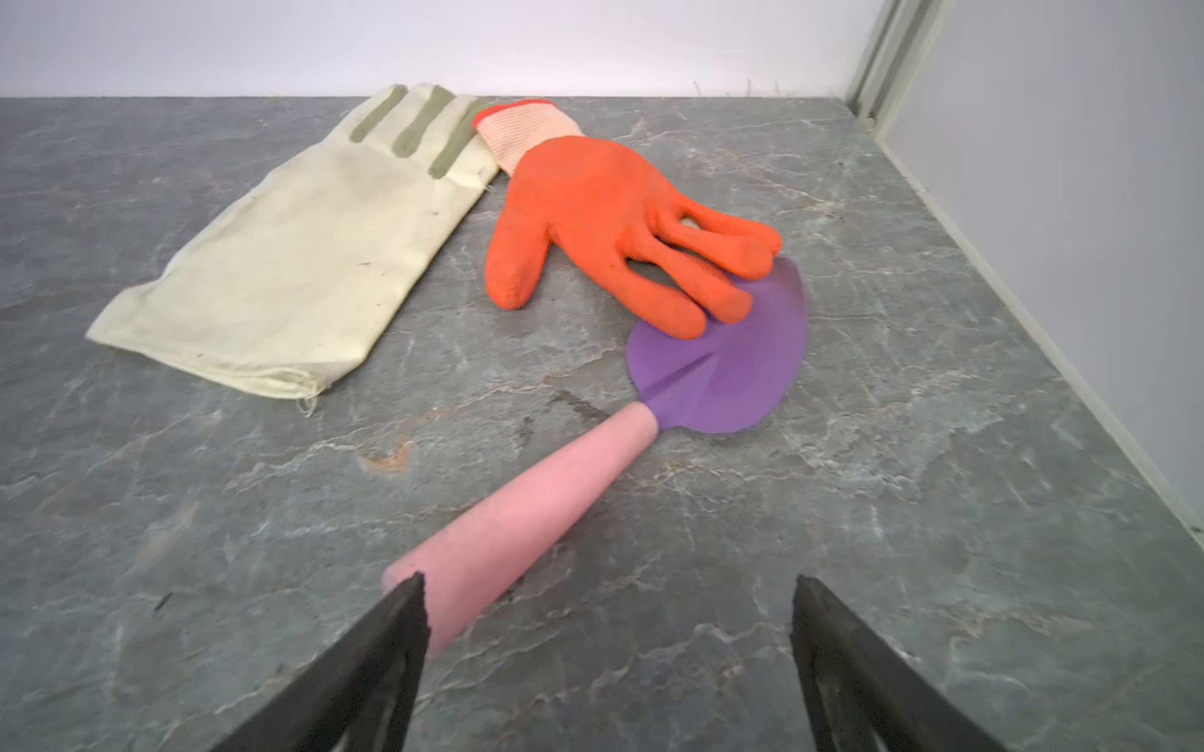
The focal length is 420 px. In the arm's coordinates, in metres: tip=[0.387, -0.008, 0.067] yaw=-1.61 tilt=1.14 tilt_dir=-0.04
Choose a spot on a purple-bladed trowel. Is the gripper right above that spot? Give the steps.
Purple-bladed trowel: at (717, 378)
Where the gripper would land: (604, 640)
Error right in the picture ≈ 0.049 m
Error up in the picture ≈ 0.088 m
Picture right, in the arm's axes = (cos(yaw), sin(yaw)) = (cos(-1.61), sin(-1.61)) = (-0.039, -0.999)
Picture up, in the arm's axes = (-sin(yaw), cos(yaw)) = (0.999, -0.039)
Move = error right × picture right + error up × picture up = 0.049 × (-0.039, -0.999) + 0.088 × (0.999, -0.039) = (0.086, -0.052) m
Target = tip + move = (0.387, -0.008) + (0.086, -0.052) = (0.473, -0.060) m
Length of the move = √(0.086² + (-0.052)²) = 0.100 m
Lined up (within 0.02 m)? 0.100 ≥ 0.02, so no
